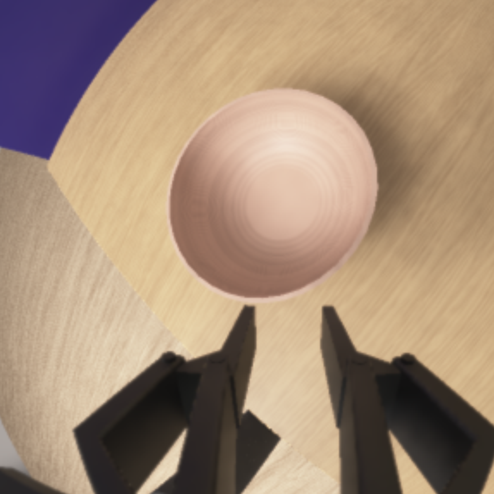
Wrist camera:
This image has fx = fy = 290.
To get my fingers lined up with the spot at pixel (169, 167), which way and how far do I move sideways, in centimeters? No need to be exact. 12 cm to the left
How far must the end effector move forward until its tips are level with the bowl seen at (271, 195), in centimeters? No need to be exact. 11 cm
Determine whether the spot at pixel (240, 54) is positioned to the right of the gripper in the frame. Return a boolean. false
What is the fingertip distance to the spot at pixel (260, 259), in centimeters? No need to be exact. 10 cm
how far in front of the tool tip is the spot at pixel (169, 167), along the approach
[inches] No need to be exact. 6 in
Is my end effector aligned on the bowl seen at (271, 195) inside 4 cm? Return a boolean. false
